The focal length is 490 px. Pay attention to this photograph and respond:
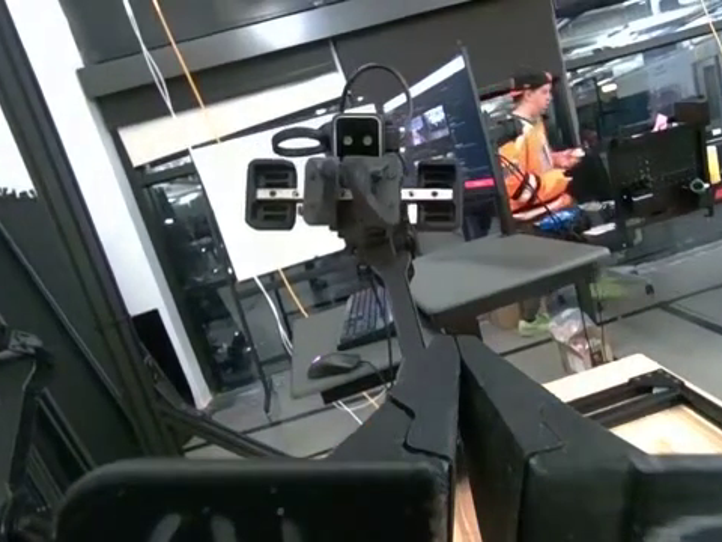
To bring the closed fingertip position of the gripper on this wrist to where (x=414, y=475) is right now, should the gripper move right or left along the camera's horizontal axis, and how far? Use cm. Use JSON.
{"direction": "left", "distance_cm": 1.9}

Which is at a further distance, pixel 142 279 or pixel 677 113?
pixel 142 279

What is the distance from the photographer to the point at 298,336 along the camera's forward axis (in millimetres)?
1421

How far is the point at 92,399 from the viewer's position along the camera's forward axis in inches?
113.86

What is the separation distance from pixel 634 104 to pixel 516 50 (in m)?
1.025

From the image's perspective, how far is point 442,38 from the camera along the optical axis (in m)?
3.496

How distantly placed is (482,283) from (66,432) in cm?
248.1

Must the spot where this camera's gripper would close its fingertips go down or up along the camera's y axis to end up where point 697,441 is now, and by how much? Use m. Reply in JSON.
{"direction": "down", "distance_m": 0.208}

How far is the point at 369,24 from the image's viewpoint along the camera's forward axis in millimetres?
3451

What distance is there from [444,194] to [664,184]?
2.180 metres

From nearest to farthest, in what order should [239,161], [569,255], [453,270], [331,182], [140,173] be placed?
[331,182]
[569,255]
[453,270]
[239,161]
[140,173]

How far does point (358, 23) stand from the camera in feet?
11.314

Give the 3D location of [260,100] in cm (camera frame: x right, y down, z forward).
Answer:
(-69.6, -120.9, 354.6)

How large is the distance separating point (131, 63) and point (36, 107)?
3.358 meters

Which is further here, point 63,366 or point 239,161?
point 239,161

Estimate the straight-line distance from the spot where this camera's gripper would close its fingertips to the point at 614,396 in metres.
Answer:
0.753

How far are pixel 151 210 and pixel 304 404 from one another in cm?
179.1

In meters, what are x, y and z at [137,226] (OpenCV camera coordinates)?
(-1.535, -0.308, 3.564)

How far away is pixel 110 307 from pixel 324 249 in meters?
2.730

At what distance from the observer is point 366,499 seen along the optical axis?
35 mm

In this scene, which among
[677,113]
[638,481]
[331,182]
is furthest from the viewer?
[677,113]

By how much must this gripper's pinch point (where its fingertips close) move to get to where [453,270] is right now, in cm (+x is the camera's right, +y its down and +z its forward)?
(24.3, -2.1, 126.3)

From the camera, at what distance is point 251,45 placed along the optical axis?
11.416ft

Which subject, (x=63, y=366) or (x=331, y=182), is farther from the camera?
(x=63, y=366)

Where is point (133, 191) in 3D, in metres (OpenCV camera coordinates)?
(-1.615, -0.565, 3.677)

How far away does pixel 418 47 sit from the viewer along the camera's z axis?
3.508 m

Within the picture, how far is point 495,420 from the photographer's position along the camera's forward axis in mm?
70
